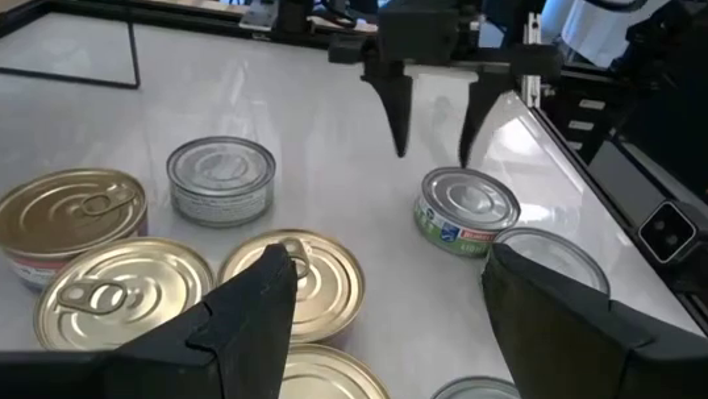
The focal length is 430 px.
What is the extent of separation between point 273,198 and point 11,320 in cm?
19.3

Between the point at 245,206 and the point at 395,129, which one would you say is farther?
the point at 395,129

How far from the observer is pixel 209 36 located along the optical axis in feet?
2.145

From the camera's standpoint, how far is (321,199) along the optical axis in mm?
387

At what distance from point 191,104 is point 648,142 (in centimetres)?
276.7

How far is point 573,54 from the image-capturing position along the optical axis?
3.075 m

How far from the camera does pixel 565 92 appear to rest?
73.9 centimetres

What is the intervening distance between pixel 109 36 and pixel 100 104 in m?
0.210

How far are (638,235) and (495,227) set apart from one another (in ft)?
0.557

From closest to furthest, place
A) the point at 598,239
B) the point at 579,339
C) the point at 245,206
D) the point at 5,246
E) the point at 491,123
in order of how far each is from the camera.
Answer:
the point at 579,339, the point at 5,246, the point at 245,206, the point at 598,239, the point at 491,123

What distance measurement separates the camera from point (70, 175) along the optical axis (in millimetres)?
289

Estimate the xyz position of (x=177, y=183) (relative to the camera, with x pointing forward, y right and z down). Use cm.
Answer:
(31.9, -13.4, -1.2)

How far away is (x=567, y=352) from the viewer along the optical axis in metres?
0.071

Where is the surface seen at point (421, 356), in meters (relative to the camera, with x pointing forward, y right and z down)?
(0.276, 0.044, 0.101)

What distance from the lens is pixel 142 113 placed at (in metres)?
0.450

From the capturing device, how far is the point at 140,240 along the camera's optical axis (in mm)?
253

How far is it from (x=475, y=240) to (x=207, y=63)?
17.14 inches

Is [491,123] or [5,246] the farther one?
[491,123]

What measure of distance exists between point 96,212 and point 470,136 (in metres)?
0.277

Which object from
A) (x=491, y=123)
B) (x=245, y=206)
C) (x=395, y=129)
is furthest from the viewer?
(x=491, y=123)

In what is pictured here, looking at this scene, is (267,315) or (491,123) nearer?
(267,315)

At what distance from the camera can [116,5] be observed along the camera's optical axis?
0.653 metres

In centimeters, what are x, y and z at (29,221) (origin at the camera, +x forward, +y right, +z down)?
(25.3, -19.6, 1.4)
